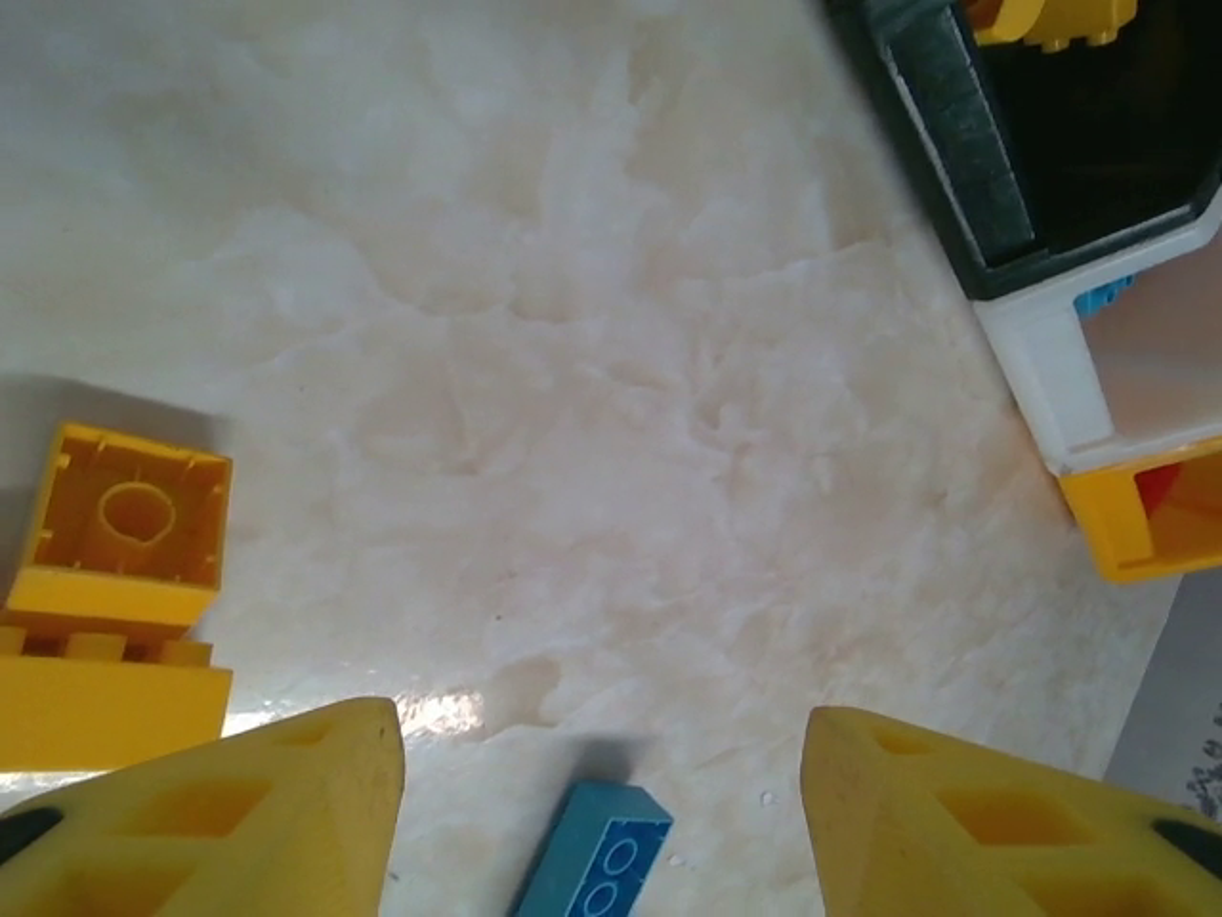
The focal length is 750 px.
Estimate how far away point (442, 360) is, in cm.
18.9
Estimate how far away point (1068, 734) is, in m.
0.53
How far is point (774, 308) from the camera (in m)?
0.25
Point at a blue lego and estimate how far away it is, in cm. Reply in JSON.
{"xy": [594, 862], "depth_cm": 24.5}
